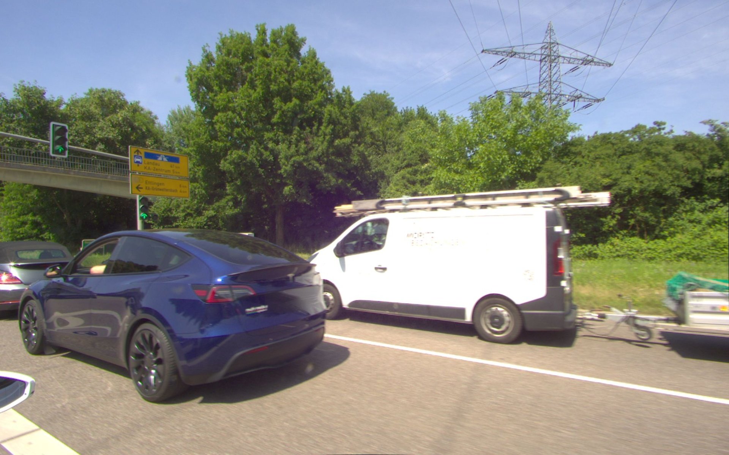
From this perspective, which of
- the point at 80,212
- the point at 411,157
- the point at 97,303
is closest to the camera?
the point at 97,303

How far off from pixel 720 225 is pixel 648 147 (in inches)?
153

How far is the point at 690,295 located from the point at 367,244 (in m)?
4.55

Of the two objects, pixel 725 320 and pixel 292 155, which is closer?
pixel 725 320

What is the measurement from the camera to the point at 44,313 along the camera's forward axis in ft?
15.5

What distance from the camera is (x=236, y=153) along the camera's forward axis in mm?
20336

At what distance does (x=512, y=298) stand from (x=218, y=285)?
3854mm

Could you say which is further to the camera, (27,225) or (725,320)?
(27,225)

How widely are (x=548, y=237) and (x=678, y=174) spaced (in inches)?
512

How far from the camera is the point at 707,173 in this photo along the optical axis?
15.2 metres

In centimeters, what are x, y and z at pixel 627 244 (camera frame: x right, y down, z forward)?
(1053, 38, 1496)

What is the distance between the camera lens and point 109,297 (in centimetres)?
390

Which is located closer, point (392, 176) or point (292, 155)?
point (292, 155)

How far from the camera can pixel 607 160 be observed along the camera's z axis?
1588 cm

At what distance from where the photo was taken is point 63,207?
31.1 m

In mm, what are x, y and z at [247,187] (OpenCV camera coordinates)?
(-7192, -2782, 22781)

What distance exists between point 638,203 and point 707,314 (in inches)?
521

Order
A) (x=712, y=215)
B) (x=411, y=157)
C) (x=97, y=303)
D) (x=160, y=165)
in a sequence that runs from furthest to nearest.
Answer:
1. (x=411, y=157)
2. (x=160, y=165)
3. (x=712, y=215)
4. (x=97, y=303)

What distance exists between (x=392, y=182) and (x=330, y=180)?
200 inches

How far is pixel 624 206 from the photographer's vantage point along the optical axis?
1580cm

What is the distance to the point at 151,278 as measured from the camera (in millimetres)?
3690

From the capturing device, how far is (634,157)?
15468 mm

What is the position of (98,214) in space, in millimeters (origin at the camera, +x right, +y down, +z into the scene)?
(-27685, -1970, 38796)
